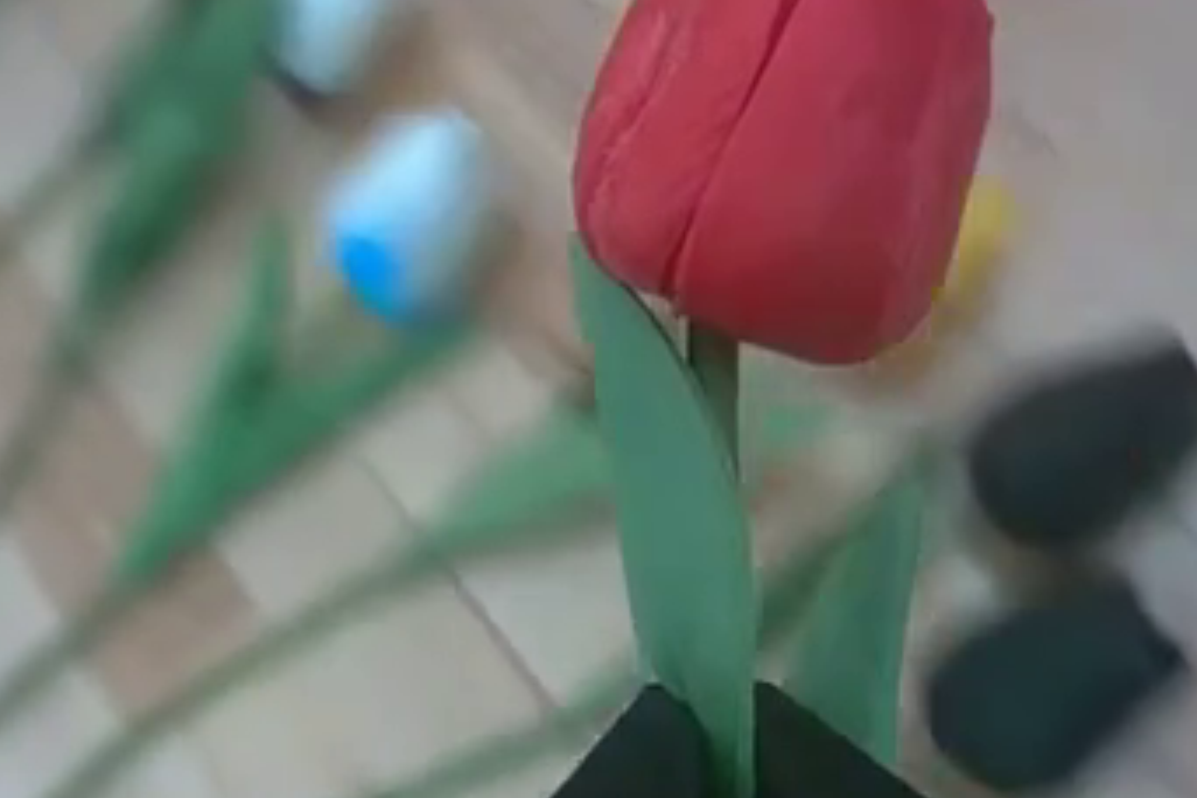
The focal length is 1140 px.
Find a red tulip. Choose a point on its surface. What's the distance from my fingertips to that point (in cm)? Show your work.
Where the fingertips would meet: at (708, 723), depth ≈ 10.9 cm
Red tulip: at (792, 85), depth ≈ 8.6 cm
Ahead = object depth − fingertip depth = 8.6 − 10.9 = -2.3 cm
Right of the fingertips ≈ 0.4 cm
Down from the fingertips ≈ -5.2 cm
Total distance = √(ahead² + right² + down²) = √((-2.3)² + 0.4² + (-5.2)²) = 5.7 cm
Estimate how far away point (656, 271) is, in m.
0.092
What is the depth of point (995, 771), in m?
0.192
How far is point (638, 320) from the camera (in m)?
0.101
